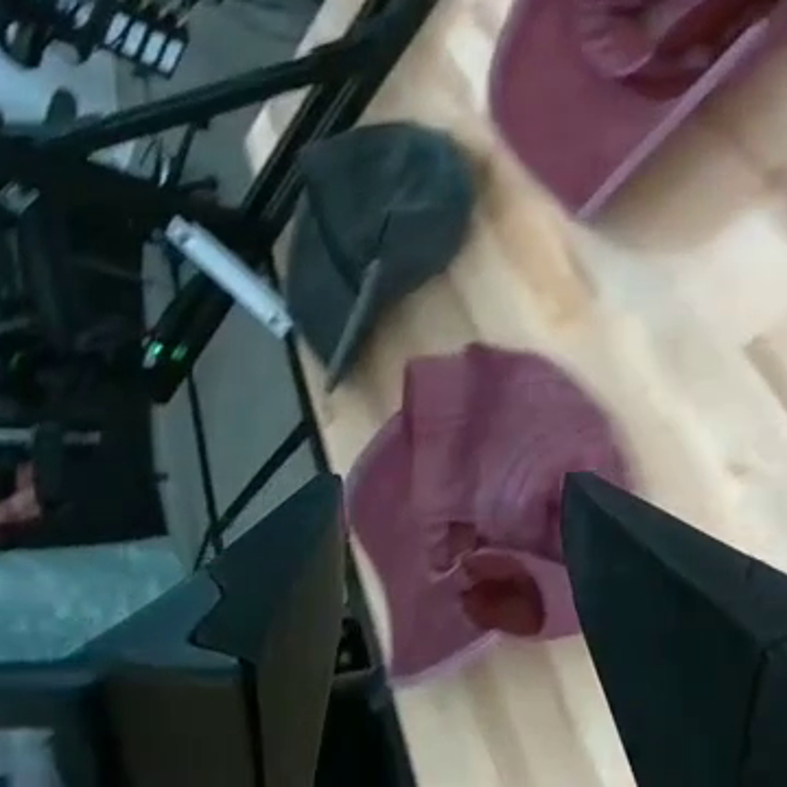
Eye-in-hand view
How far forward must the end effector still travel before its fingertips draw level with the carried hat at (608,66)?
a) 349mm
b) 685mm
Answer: a)
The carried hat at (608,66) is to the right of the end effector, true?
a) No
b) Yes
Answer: b)
